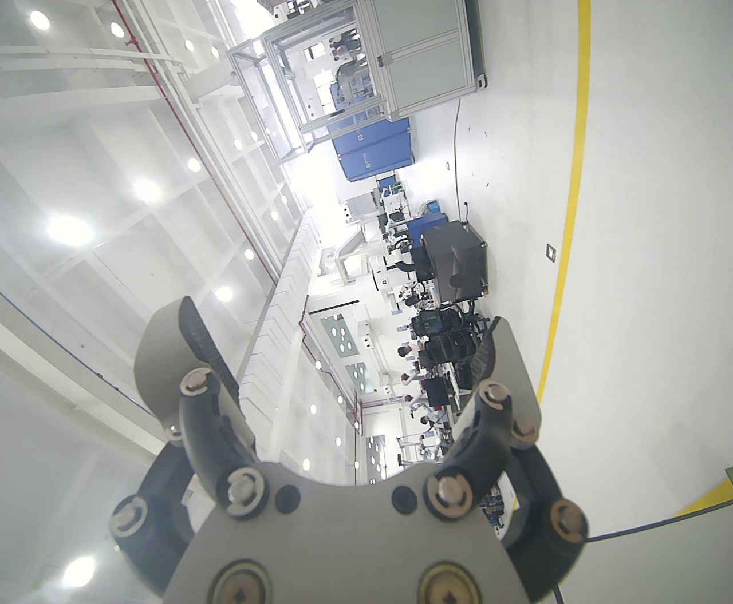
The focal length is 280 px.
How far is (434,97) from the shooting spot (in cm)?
198.0

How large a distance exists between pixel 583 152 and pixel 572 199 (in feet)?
0.795

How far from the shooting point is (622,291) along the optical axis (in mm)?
1121

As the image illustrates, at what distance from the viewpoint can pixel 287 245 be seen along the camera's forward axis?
23.830 ft

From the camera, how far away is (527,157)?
167.8cm

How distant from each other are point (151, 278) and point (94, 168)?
62.92 inches

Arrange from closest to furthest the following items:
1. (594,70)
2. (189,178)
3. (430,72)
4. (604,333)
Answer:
(594,70) → (604,333) → (430,72) → (189,178)

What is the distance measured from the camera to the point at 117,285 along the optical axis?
3.419 m

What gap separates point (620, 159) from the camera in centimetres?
96.3

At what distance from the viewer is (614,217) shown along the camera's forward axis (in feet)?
3.528

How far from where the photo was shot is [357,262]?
6776 millimetres

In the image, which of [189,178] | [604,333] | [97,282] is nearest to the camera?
[604,333]

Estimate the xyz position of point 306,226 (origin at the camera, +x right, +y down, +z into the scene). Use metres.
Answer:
(-1.242, -2.141, 7.427)

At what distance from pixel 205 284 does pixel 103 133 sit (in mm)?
2583

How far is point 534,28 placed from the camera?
1198mm

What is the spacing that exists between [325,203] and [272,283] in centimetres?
274.6

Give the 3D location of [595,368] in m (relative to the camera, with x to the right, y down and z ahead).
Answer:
(1.351, 0.349, 1.449)

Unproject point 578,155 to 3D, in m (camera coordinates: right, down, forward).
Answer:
(1.059, -0.700, 1.207)

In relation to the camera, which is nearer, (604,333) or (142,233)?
(604,333)

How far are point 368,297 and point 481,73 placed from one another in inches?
192.24

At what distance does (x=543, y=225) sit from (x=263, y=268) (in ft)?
19.295

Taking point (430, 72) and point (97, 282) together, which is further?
point (97, 282)

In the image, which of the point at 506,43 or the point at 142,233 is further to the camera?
the point at 142,233
